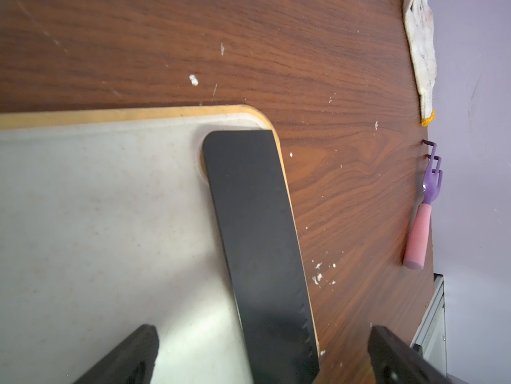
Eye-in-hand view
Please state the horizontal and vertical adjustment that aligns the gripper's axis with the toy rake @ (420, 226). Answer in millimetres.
Move the gripper 233 millimetres to the right and 84 millimetres down.

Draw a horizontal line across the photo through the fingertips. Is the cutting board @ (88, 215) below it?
No.

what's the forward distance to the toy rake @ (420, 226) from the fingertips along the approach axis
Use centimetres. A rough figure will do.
Something like 20 centimetres.

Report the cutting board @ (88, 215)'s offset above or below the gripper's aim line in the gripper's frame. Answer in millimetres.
Move 46 millimetres up.

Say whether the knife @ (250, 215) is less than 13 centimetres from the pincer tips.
yes

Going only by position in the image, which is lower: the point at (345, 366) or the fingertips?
In the image, the point at (345, 366) appears lower than the fingertips.

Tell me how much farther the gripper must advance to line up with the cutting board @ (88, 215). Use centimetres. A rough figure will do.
Around 1 centimetre to go.

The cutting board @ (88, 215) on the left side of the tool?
yes

